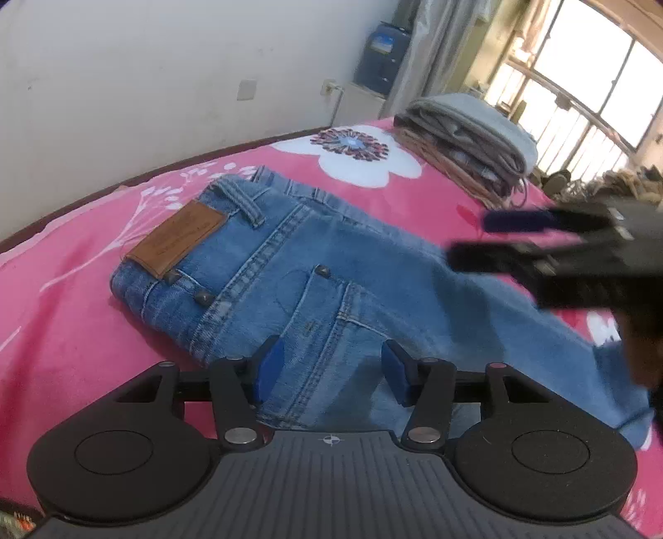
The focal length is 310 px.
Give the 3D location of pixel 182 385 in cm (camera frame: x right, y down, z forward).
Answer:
(-4.8, 3.6, 8.5)

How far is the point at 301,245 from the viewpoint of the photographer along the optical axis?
21.2 centimetres

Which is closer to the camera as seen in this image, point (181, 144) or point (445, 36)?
point (181, 144)

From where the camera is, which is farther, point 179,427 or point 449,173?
point 449,173

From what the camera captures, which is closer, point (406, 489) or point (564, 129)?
point (406, 489)

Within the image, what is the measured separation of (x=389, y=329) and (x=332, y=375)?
0.152ft

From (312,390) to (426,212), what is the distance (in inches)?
11.67

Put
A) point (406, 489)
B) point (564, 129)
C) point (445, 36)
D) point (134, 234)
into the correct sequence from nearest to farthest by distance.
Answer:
point (406, 489) → point (134, 234) → point (445, 36) → point (564, 129)

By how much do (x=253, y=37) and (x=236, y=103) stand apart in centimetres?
28.3

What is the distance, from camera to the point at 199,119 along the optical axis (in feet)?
3.22

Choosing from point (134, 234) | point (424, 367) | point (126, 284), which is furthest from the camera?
point (134, 234)

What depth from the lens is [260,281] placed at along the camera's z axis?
0.18 metres

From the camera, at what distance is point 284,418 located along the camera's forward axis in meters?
0.13

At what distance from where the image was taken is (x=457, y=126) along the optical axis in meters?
0.45

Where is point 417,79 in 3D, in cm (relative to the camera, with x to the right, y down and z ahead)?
(43.8, -101.0, 136.0)

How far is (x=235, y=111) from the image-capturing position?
42.86 inches

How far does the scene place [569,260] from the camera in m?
0.10

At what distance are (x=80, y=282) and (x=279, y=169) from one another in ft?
0.81

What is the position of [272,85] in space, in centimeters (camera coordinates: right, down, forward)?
(-25.9, -79.9, 113.9)

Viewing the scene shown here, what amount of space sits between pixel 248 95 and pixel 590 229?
1.27 m

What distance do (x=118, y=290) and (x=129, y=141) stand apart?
953mm

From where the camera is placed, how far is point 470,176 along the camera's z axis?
1.540 feet

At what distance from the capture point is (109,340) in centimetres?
15.1
